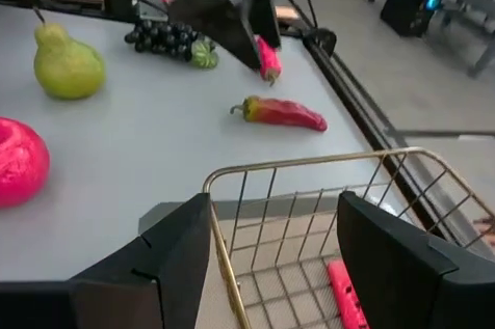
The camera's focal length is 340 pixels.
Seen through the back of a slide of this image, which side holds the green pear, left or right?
Right.

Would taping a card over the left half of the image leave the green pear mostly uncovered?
No.

